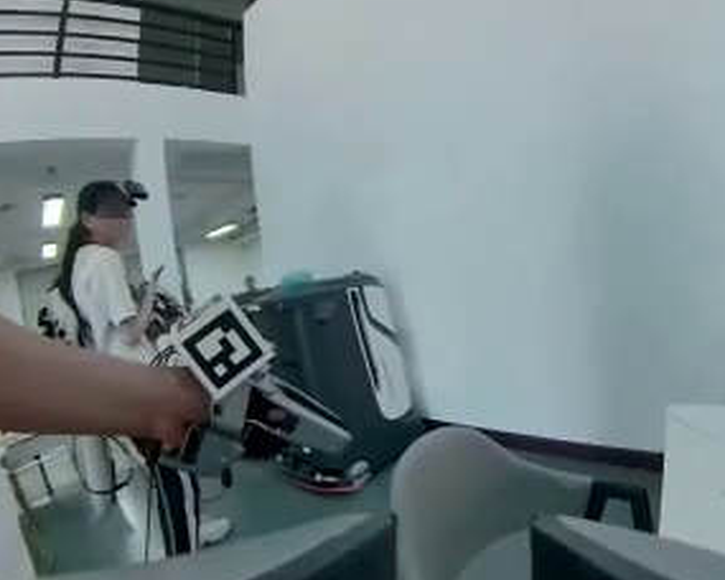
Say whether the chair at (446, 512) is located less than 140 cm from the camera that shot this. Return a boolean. true
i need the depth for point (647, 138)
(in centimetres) Roughly 128.4 cm.
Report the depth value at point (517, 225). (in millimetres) The camera is 1771 mm from point (517, 225).
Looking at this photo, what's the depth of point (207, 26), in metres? It's roughly 3.423 m from the lens.
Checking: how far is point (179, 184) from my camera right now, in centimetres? Close to 423.3 cm.
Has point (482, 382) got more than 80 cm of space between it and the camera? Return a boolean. true
